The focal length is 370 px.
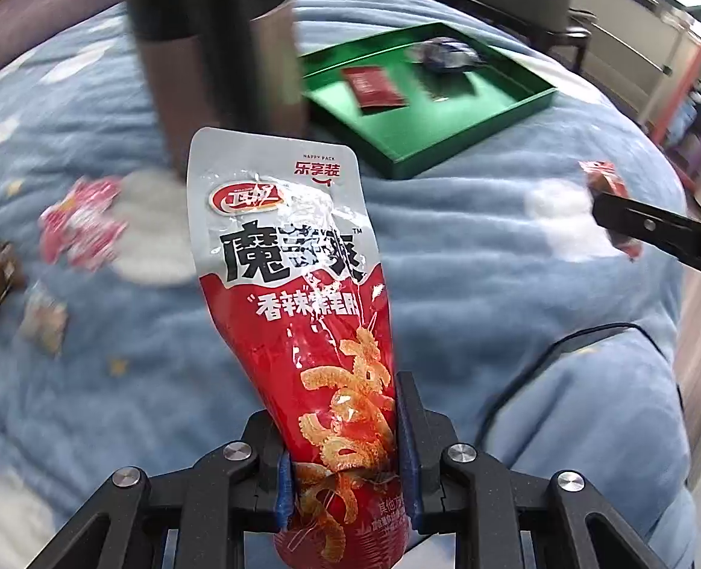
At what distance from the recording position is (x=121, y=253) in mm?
270

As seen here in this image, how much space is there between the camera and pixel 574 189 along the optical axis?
0.325 meters

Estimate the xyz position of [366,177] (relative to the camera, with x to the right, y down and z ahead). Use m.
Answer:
(0.014, -0.096, 0.322)

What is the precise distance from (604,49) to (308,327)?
75.98 inches

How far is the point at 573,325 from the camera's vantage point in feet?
0.819

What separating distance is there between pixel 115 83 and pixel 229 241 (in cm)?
52.7

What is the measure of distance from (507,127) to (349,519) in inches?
16.21

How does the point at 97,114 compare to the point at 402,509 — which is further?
the point at 97,114

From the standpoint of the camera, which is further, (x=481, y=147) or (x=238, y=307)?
(x=481, y=147)

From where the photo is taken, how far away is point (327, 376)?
0.295 feet

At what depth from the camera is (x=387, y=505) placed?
0.277ft

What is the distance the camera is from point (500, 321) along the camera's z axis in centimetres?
24.3

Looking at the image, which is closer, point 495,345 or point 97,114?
point 495,345

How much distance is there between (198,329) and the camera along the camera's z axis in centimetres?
24.2

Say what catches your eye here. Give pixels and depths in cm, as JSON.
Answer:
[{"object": "pink-and-white packet", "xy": [83, 227], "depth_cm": 27.1}]

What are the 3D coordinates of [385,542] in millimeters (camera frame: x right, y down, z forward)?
(10, 70, 83)

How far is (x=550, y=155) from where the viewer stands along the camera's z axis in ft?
1.132

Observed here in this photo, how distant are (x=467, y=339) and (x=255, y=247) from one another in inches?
7.03
